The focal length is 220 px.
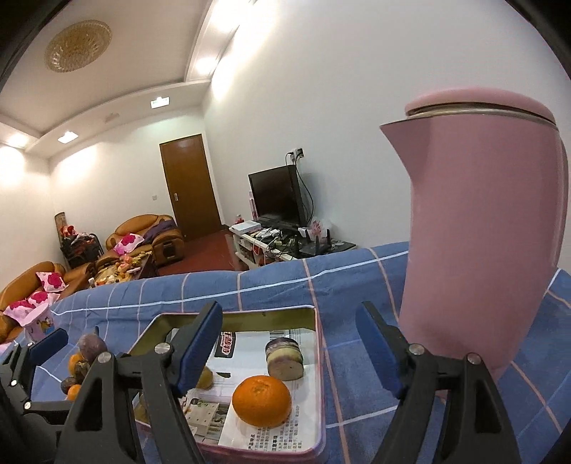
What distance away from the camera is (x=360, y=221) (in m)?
1.262

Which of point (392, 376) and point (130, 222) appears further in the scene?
point (130, 222)

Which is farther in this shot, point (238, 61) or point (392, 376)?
point (238, 61)

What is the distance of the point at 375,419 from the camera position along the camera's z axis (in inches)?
4.77

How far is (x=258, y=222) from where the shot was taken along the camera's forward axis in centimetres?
221.0

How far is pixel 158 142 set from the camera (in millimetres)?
3440

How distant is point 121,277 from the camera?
60.00 inches

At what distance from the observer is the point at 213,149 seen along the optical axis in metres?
3.621

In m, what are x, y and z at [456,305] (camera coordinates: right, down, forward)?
(0.103, 0.037, 0.102)

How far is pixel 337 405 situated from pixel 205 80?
4149mm

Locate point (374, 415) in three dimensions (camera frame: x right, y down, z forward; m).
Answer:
(0.069, 0.135, 0.126)

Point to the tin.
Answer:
[319,392]

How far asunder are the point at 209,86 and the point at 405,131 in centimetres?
422.7

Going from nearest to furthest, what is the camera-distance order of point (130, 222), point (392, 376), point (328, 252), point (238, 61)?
point (392, 376), point (328, 252), point (238, 61), point (130, 222)

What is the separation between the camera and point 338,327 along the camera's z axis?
0.761 ft

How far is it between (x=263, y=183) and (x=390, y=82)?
1329mm

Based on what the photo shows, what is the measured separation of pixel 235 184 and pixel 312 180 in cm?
189.2

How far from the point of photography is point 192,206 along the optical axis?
4.082 meters

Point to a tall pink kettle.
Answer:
[481,228]
